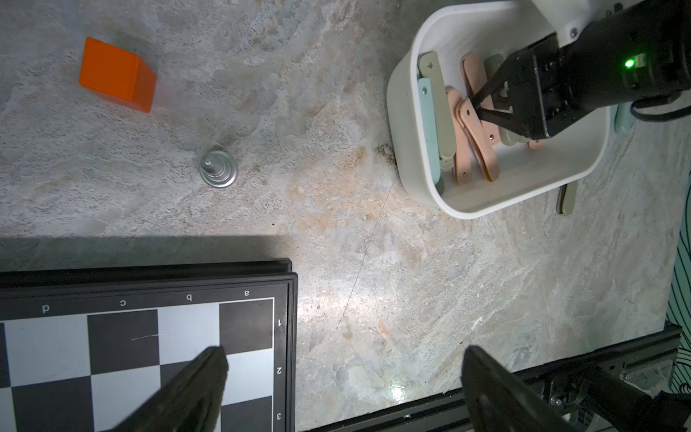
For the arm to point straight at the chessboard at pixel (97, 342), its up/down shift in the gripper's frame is 5.2 cm down.
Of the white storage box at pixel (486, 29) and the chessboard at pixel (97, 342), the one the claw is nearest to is the chessboard.
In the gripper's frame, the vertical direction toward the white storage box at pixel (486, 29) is up.
